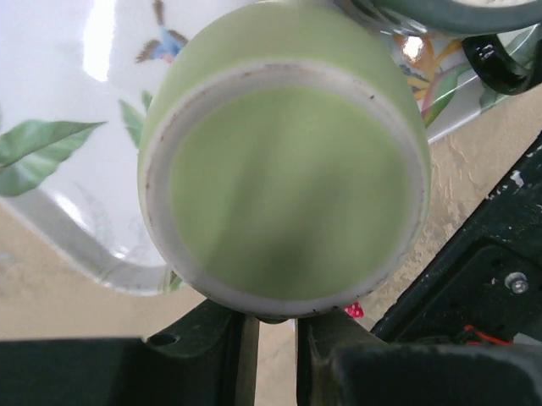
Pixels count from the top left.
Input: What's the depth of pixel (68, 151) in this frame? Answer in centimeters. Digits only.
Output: 21.2
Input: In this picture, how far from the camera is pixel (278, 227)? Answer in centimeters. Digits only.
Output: 8.1
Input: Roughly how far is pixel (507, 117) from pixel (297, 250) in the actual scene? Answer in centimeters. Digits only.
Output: 16.8
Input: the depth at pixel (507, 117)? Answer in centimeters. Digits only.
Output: 18.5
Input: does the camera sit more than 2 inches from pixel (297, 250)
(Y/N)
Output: Y
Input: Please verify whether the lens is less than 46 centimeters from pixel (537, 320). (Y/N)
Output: Y
